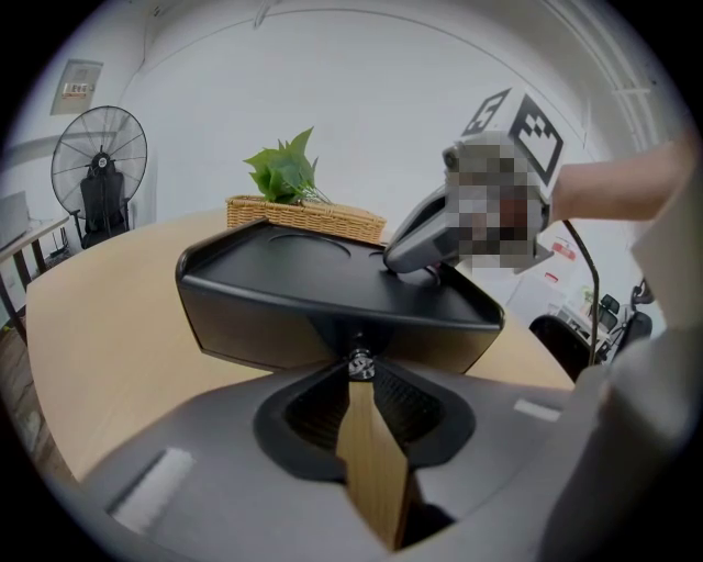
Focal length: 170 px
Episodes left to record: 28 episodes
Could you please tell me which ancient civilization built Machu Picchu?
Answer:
Machu Picchu was built by the Inca civilization.
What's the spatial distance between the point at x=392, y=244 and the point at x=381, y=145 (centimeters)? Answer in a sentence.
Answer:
Measured point to point, the point at x=392, y=244 and the point at x=381, y=145 are 81.2 centimetres apart.
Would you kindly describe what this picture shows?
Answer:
A wide-angle view shows a dark gripper in front of a black tray-like object at a light wooden table, with a second device held by an arm on the right and a wicker basket with green leaves behind.
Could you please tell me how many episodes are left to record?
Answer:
There are 28 episodes left to record.
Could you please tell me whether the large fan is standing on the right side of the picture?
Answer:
No, the large fan is on the left side.
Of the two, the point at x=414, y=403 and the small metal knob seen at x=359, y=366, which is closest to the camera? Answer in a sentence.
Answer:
For the point at x=414, y=403 versus the small metal knob seen at x=359, y=366, closer to the camera is the point at x=414, y=403.
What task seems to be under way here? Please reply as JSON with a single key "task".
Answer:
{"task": "handling a black tray-like object on a table with grippers"}
